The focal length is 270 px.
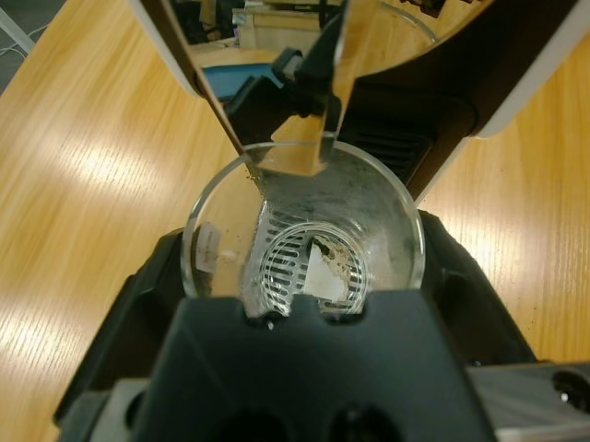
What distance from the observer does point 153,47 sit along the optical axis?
0.874 feet

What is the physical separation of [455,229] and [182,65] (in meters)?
0.18

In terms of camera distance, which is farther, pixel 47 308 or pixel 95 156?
pixel 95 156

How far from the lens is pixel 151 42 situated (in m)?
0.27

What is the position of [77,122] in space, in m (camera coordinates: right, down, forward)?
(-0.206, -0.108, 0.249)

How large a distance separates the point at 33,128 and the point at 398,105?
34.0 cm

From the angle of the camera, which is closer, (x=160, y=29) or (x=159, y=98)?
(x=160, y=29)

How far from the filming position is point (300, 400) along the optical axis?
0.141 feet

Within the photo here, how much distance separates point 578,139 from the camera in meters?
0.20

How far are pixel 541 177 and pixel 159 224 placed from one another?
0.918 ft

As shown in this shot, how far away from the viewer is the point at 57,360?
0.617 ft

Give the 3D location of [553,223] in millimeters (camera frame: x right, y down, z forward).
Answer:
(169, -10, 180)

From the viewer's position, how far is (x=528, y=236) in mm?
180

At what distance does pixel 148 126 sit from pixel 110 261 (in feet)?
0.40

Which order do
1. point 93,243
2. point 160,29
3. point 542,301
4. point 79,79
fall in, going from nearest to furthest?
point 160,29, point 542,301, point 93,243, point 79,79

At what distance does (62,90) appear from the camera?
0.864 ft

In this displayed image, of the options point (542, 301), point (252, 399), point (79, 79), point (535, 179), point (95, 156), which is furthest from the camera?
point (79, 79)

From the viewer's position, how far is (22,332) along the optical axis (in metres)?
0.20

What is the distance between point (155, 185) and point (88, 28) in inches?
8.93

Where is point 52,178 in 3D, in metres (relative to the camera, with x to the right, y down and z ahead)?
(-0.216, -0.053, 0.234)

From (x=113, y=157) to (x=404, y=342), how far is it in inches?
10.68

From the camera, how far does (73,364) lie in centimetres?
18.6

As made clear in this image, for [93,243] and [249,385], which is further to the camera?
[93,243]
